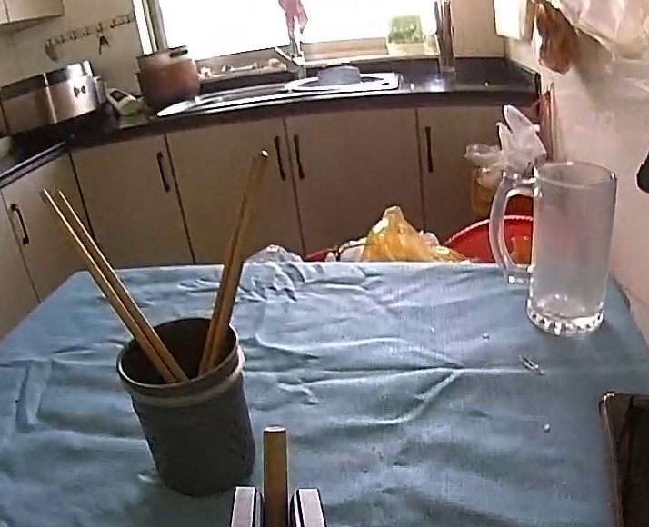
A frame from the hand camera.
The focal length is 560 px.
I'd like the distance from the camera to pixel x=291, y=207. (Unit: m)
1.66 m
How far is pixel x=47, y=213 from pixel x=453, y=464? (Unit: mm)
1554 mm
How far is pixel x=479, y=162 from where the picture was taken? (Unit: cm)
133 cm
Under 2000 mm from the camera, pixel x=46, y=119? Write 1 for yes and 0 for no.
1
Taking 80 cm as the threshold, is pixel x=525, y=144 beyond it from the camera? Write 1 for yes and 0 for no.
1
